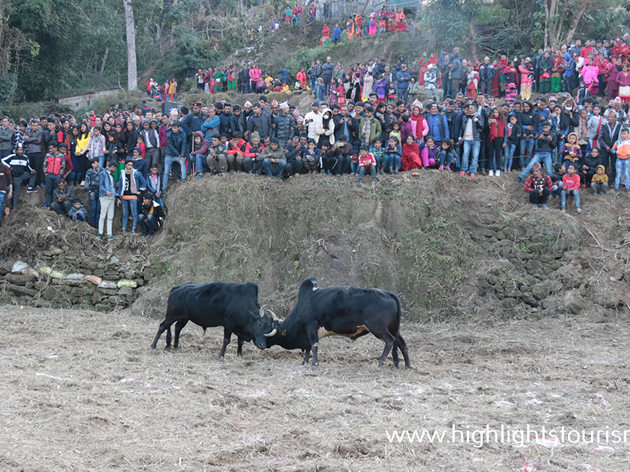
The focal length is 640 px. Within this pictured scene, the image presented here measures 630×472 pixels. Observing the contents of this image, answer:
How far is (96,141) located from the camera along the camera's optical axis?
15.7m

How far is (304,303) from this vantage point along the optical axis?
969 cm

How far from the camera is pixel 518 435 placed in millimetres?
6125

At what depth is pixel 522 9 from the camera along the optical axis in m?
28.5

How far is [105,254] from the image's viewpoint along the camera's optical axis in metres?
14.6

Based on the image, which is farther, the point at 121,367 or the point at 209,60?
the point at 209,60

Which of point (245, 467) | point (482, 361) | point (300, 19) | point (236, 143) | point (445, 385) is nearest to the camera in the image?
point (245, 467)

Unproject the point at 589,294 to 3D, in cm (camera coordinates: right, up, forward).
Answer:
(522, -112, 1258)

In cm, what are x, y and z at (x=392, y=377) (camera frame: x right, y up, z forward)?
(101, -186, 848)

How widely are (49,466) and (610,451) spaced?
15.7 ft

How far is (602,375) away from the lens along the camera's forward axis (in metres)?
8.56

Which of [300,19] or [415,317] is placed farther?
[300,19]

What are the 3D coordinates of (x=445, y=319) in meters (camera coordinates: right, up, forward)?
(2.54, -1.63, 12.67)

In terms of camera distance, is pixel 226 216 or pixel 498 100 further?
pixel 498 100

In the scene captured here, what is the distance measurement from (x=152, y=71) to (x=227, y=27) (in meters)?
5.82

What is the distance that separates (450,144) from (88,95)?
21.7 metres

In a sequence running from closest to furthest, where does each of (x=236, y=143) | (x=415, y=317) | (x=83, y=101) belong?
(x=415, y=317)
(x=236, y=143)
(x=83, y=101)

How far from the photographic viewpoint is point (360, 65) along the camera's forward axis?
25.0 m

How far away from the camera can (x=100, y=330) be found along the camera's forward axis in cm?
1152

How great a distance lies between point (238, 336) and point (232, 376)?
163cm

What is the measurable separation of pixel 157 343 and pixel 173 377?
2579mm

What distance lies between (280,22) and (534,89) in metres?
20.9

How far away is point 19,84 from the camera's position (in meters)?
31.4
